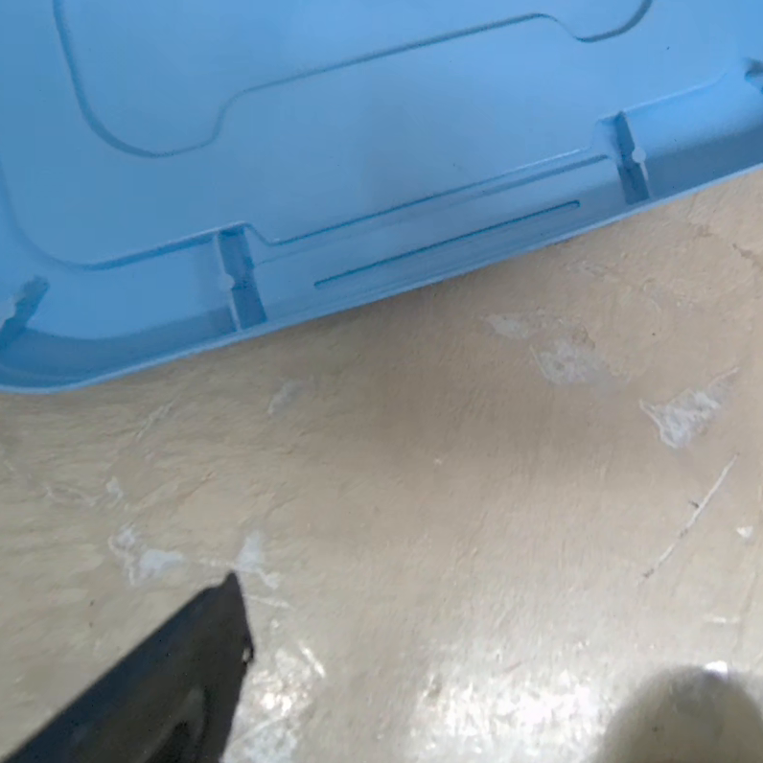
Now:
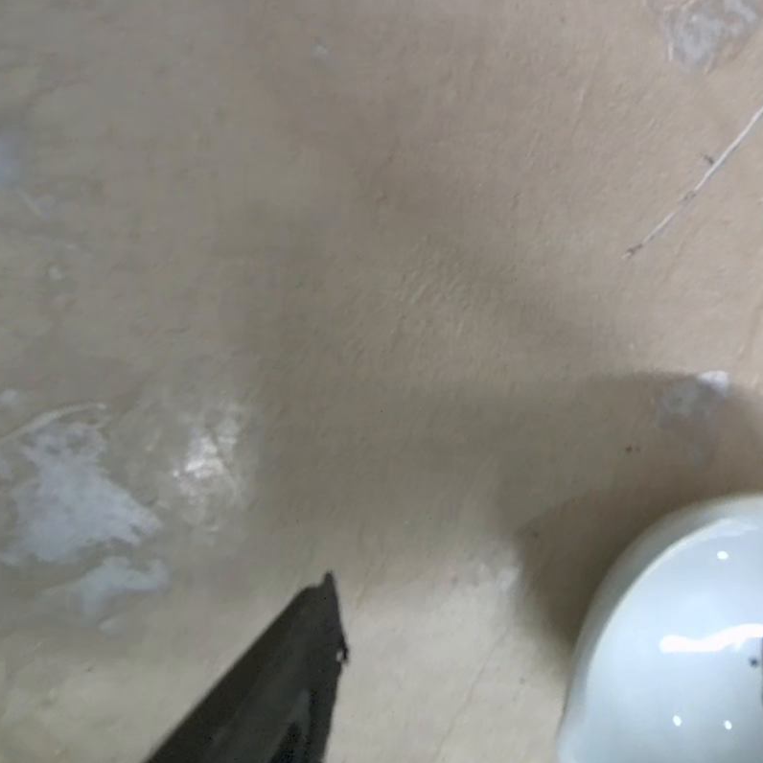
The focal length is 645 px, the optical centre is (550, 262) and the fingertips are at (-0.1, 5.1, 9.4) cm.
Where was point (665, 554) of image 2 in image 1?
out of view
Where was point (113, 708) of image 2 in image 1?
out of view
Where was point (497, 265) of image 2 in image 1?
[554, 593]
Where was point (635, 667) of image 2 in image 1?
out of view
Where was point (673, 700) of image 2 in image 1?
out of view
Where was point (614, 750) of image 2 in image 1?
out of view
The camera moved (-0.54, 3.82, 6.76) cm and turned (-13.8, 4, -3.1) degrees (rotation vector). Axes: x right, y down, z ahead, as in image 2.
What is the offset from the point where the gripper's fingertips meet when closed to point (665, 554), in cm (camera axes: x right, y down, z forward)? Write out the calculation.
Match in image 1: out of view, so can't triangulate
Estimated depth ≈ 10.4 cm
Right of the camera ≈ 1.9 cm
Down from the camera ≈ 4.4 cm
From the fingertips = (right, down, depth) - fingertips = (1.9, 4.4, 10.4) - (-0.1, 5.1, 9.4) = (2.0, -0.7, 1.0) cm
Between the fingers? maybe
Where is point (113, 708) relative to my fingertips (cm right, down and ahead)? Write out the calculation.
Match in image 1: out of view, so can't triangulate
Estimated depth ≈ 11.1 cm
Right of the camera ≈ -7.5 cm
Down from the camera ≈ 7.2 cm
From the fingertips = (right, down, depth) - fingertips = (-7.5, 7.2, 11.1) - (-0.1, 5.1, 9.4) = (-7.4, 2.1, 1.7) cm
Between the fingers? no
